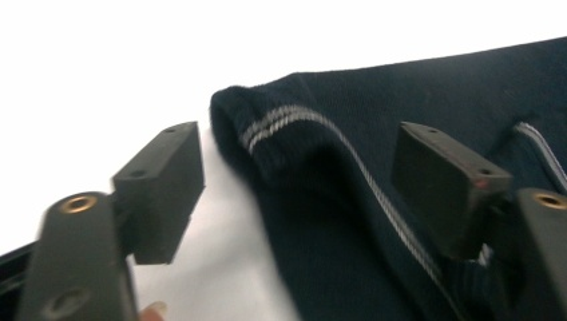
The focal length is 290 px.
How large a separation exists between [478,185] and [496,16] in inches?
13.30

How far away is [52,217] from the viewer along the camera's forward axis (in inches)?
2.51

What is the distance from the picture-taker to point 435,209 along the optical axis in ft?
0.28

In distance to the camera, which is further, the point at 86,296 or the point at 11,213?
the point at 11,213

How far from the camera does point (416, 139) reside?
0.10m

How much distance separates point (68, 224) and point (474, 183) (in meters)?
0.10

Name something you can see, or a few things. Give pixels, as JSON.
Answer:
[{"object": "garment", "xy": [428, 87]}]

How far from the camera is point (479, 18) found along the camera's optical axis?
299 mm

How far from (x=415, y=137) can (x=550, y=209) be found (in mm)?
40

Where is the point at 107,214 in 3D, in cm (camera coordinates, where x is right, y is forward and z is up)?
(-4.0, 6.5, -1.2)

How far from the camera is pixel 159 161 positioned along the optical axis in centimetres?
7.8

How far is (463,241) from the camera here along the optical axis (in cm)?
7.5

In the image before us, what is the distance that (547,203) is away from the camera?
0.07 m

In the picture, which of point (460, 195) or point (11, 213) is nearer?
point (460, 195)

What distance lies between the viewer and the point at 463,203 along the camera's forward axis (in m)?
0.07

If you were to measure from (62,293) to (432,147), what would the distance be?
0.10 meters

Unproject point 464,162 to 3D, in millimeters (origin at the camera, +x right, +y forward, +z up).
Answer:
(50, 80, 0)

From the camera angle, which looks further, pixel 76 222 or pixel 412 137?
pixel 412 137
